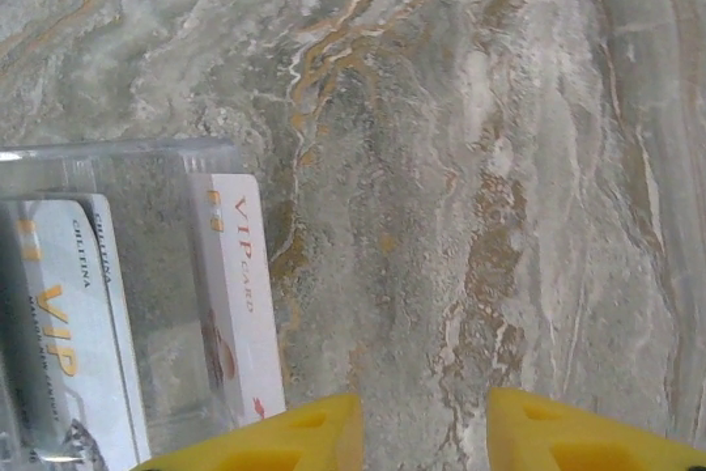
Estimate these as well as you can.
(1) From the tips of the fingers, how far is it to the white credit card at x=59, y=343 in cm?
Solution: roughly 11.0 cm
